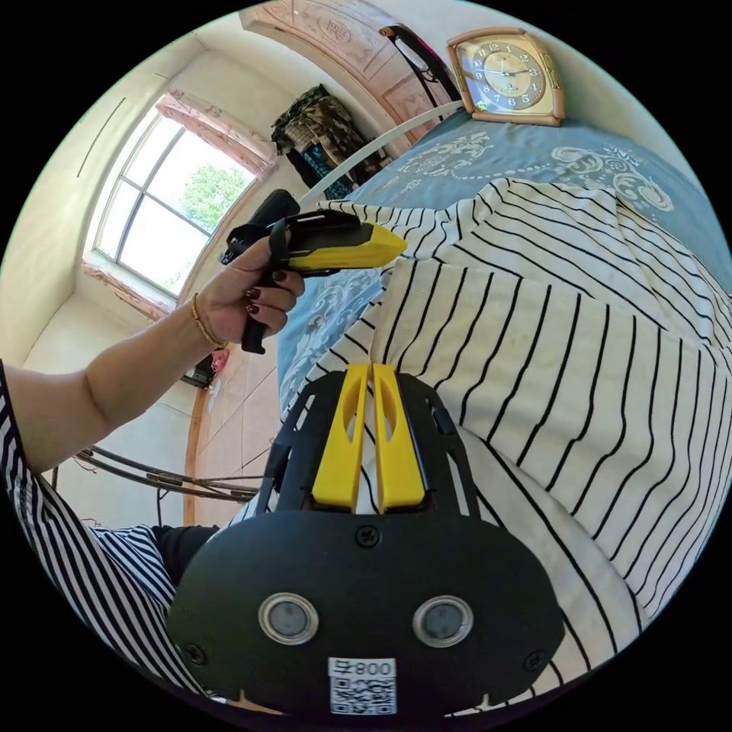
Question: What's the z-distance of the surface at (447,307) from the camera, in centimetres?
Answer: 20 centimetres

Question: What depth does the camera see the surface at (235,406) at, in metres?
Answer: 2.36 metres

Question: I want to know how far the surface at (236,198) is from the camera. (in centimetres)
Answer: 202 centimetres

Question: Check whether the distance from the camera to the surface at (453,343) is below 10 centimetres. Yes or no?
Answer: no

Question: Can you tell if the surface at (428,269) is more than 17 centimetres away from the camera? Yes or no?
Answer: yes

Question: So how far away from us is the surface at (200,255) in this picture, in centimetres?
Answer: 242 centimetres

